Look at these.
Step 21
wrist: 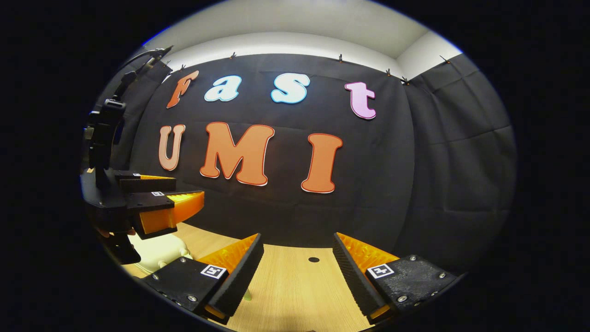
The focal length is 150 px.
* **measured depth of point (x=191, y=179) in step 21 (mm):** 633
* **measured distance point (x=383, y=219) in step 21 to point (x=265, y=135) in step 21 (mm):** 778
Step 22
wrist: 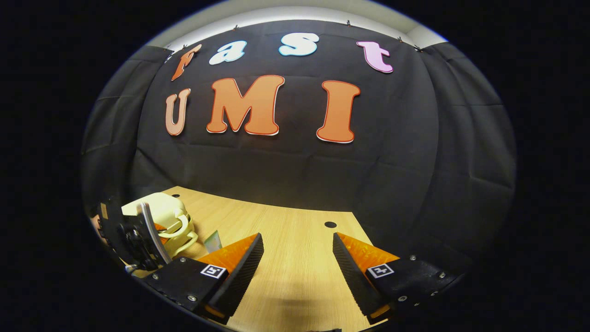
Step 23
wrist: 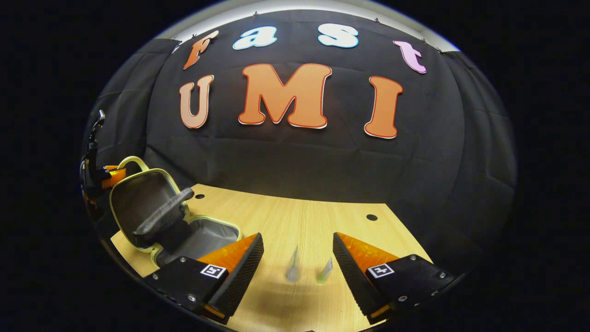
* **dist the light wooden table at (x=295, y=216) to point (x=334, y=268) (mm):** 281
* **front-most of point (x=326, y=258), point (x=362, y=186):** point (x=326, y=258)
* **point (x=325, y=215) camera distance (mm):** 577
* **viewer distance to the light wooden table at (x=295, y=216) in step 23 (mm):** 553
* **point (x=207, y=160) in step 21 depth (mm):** 630
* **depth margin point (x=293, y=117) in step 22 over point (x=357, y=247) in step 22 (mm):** 449
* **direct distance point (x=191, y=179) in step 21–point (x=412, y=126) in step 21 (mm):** 1315
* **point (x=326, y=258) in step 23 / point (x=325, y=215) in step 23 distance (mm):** 238
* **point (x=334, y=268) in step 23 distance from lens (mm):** 317
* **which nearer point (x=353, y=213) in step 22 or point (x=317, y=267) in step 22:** point (x=317, y=267) in step 22
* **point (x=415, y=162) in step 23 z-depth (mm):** 529
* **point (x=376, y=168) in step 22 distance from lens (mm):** 587
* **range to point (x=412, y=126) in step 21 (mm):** 661
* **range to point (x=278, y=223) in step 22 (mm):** 546
